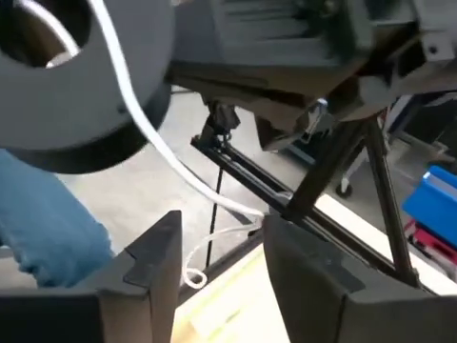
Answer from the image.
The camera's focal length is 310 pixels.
<question>Vertically, in the gripper's view, how far is the small dark round spool at [38, 110] from the jaws' center line? Roughly is fine.</question>
<answer>Moving 44 mm up aligns it.</answer>
<question>How far away from the viewer does the small dark round spool at [38, 110] sit? Roughly is fine.</question>
<answer>Around 76 mm.</answer>
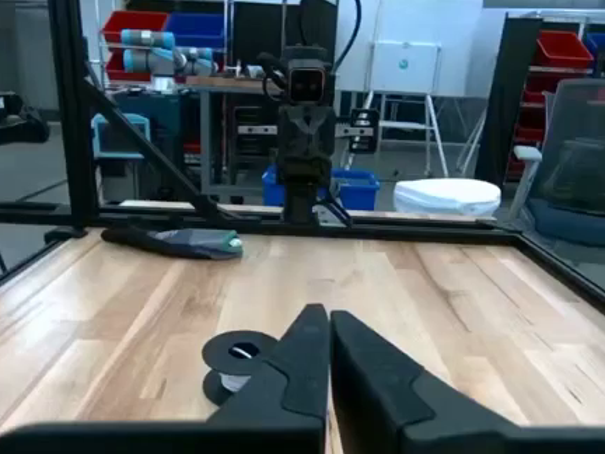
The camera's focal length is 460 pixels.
<question>Vertically, in the gripper's view, how far is the small black spool from the jaws' center line? Roughly is fine.</question>
<answer>Moving 154 mm down aligns it.</answer>
<question>How far away from the viewer does the small black spool sit? Roughly is fine.</question>
<answer>Around 375 mm.</answer>
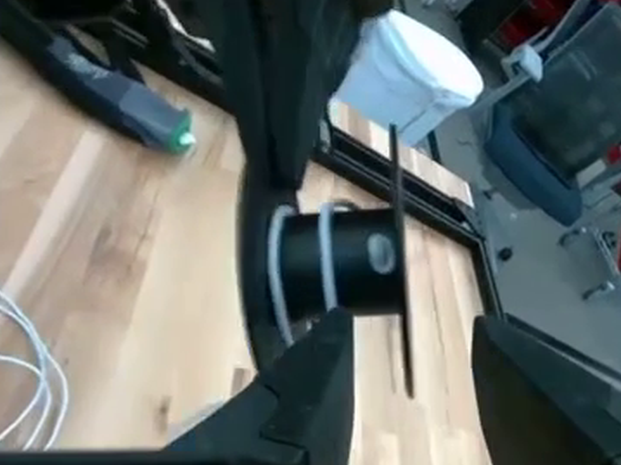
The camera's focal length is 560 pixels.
<question>Vertically, in the gripper's view, how far is the small dark round spool at [364, 229] from the jaws' center line? Roughly is fine.</question>
<answer>Moving 10 mm up aligns it.</answer>
<question>How far away from the viewer does the small dark round spool at [364, 229] sit? Roughly is fine.</question>
<answer>Around 138 mm.</answer>
